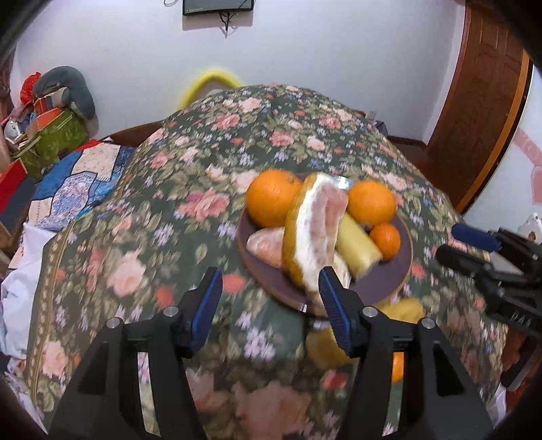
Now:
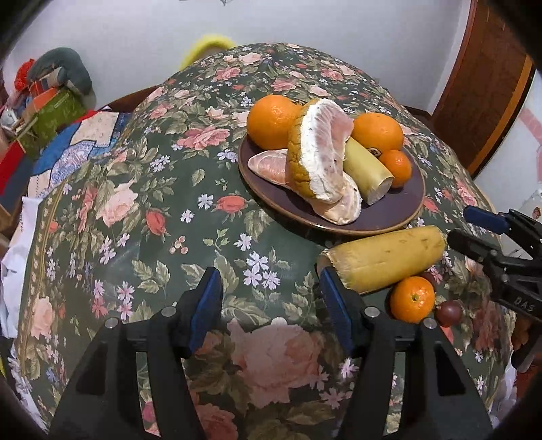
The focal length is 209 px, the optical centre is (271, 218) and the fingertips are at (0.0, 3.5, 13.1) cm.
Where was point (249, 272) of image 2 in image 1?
[249, 345]
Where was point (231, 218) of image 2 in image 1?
[233, 298]
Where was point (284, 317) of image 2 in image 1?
[278, 379]
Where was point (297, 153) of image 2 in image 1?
[293, 247]
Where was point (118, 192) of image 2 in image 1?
[126, 261]
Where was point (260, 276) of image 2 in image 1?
[258, 348]
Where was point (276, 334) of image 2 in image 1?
[271, 395]
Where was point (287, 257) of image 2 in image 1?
[281, 332]
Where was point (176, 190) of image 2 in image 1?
[182, 268]
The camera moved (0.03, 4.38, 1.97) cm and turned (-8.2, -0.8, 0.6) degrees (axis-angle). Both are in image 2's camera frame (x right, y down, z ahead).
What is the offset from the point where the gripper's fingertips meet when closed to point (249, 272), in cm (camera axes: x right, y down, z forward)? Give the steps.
Match in image 1: (249, 345)
Lens distortion: too large to triangulate
Estimated depth: about 13.5 cm
Right of the camera = (x - centre x) * depth / focal length = (249 - 271) * 13.5 / 209 = -1.4 cm
Down from the camera = (y - centre y) * depth / focal length = (272 - 218) * 13.5 / 209 = 3.5 cm
Offset = (right, down, depth) - fingertips = (-1.4, 3.5, 13.5) - (0.0, 3.5, 13.1) = (-1.4, 0.0, 0.4) cm
Would the fingertips close on that exact spot? yes
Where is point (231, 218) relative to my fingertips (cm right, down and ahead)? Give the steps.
Match in image 1: (233, 298)
Lens distortion: too large to triangulate
Estimated depth: about 15.5 cm
Right of the camera = (x - centre x) * depth / focal length = (231 - 271) * 15.5 / 209 = -3.0 cm
Down from the camera = (y - centre y) * depth / focal length = (218 - 218) * 15.5 / 209 = 0.0 cm
Offset = (right, down, depth) - fingertips = (-3.0, 0.0, 15.5) - (0.0, 3.5, 13.1) = (-3.0, -3.5, 2.4) cm
Would the fingertips close on that exact spot? no
